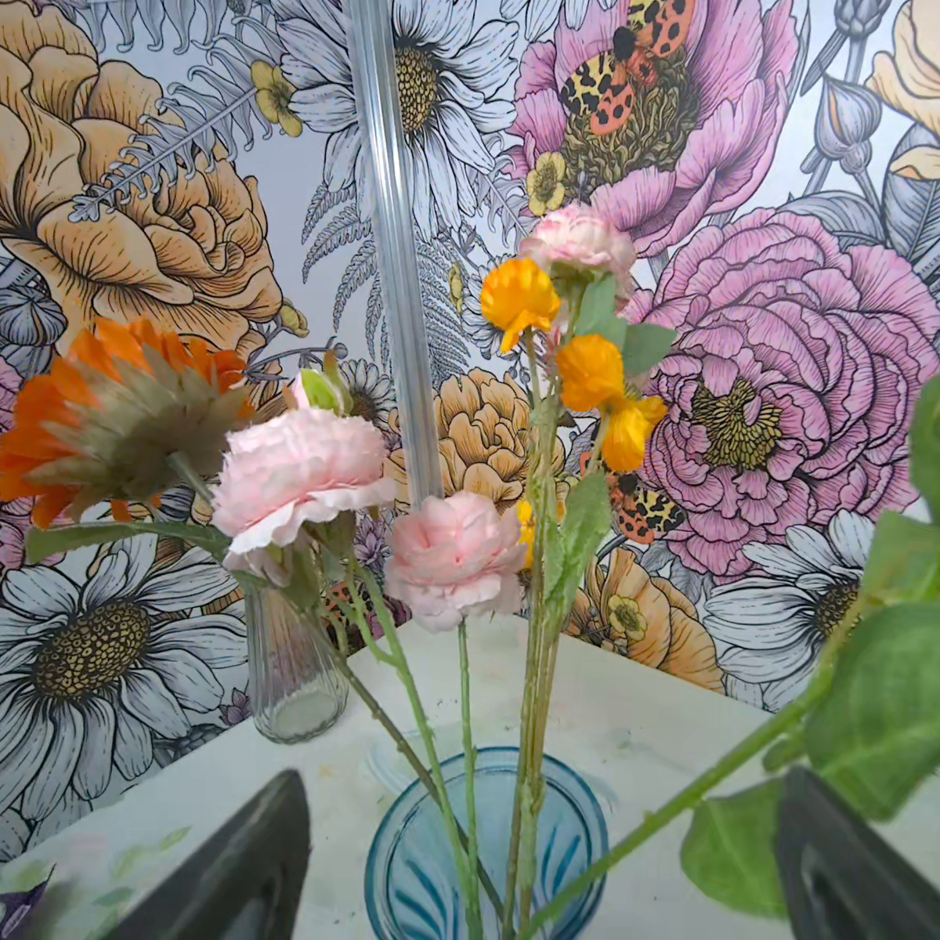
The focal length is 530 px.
To put the pink flower seen at x=460, y=553 on the opposite side of the pink carnation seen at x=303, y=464 in the camera's view, should it be moved right or left? Format: JSON
Answer: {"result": "left"}
Which horizontal direction in the image must a gripper holding the pink flower seen at x=460, y=553 go to deliver it to the pink carnation, left or right? Format: JSON
Answer: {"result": "left"}
Scanning this photo from bottom to top, which of the vase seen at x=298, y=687 or the pink carnation do you reach last? Format: JSON
Answer: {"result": "the pink carnation"}
